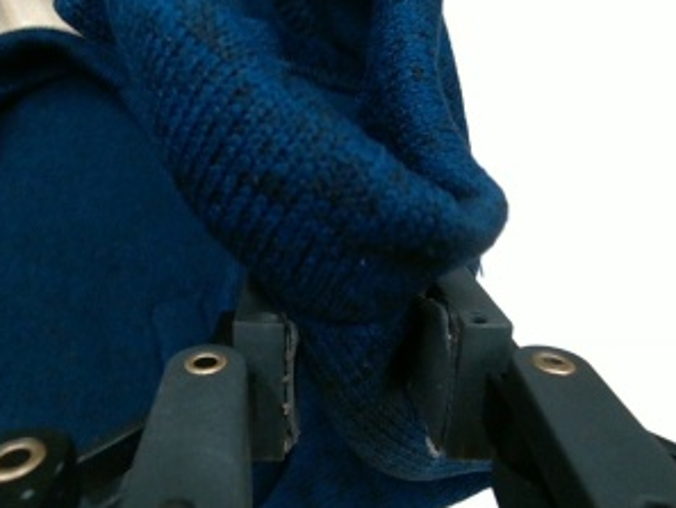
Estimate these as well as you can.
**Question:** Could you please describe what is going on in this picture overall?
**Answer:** A dark two-jawed gripper is positioned around a bunched-up part of a blue knitted fabric. More blue fabric fills the left side, and the background on the right is bright white.

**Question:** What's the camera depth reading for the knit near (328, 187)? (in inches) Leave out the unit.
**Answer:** 2.8

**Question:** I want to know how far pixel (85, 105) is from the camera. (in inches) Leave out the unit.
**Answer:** 8.4

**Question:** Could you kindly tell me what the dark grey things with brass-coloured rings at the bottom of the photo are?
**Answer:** They are parts of the gripper, including its jaws and linkages.

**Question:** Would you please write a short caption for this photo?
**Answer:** A gripper's jaws close in on a fold of blue knitted fabric.

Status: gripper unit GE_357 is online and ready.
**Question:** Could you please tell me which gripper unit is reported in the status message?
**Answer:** GE_357

